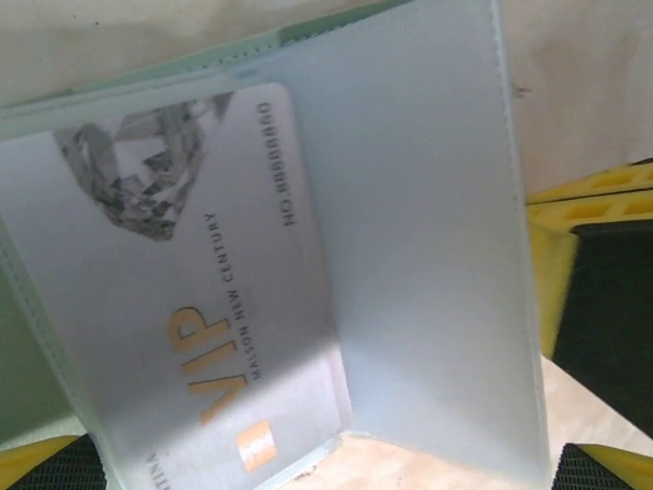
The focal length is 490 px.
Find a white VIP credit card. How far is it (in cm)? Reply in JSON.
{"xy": [162, 223], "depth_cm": 9.6}
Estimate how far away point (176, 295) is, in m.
0.100
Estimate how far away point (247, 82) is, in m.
0.101
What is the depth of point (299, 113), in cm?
10.6
